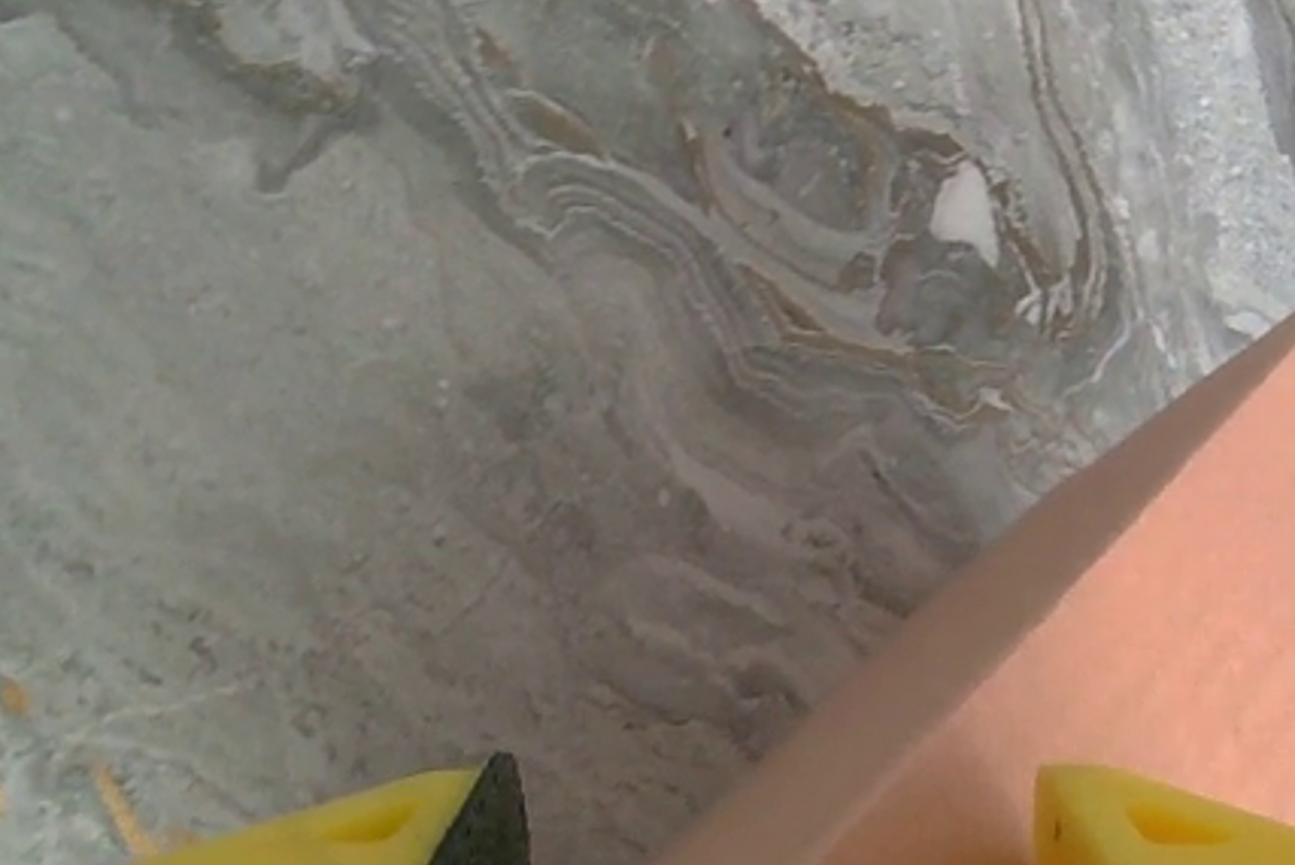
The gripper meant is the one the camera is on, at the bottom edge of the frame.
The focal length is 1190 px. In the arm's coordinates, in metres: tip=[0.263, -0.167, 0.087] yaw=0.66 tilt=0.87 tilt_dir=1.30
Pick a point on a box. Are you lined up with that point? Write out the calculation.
Box: pixel (1247, 611)
Where the gripper would land, going straight down: (762, 835)
Gap right in the picture ~ 0.050 m
Gap up in the picture ~ 0.013 m
Picture right, in the arm's axes = (cos(yaw), sin(yaw)) = (cos(0.66), sin(0.66)) = (0.790, 0.613)
Picture up, in the arm's axes = (-sin(yaw), cos(yaw)) = (-0.613, 0.790)
Move = gap right * picture right + gap up * picture up = 0.050 * (0.790, 0.613) + 0.013 * (-0.613, 0.790) = (0.032, 0.041) m
Goal = tip + move = (0.263, -0.167) + (0.032, 0.041) = (0.295, -0.126) m
Length of the move = sqrt(0.032**2 + 0.041**2) = 0.052 m
Lined up (within 0.02 m)? 0.052 >= 0.02, so no
